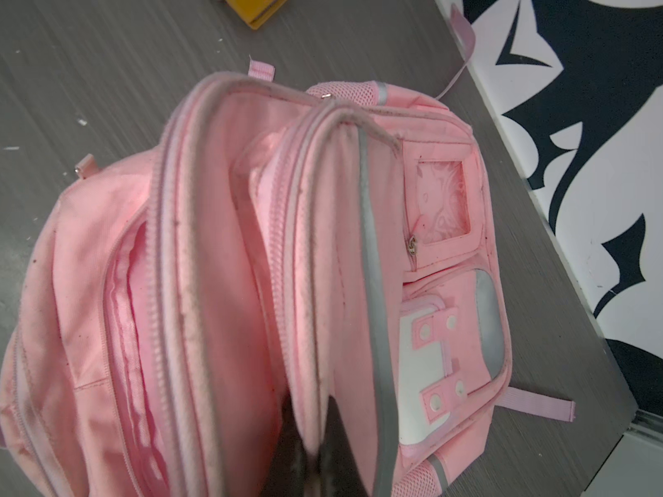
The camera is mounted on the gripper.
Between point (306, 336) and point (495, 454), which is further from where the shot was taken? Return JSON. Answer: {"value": "point (495, 454)"}
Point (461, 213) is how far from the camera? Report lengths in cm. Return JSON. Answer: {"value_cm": 28.3}
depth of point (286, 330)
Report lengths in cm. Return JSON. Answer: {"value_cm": 7.4}
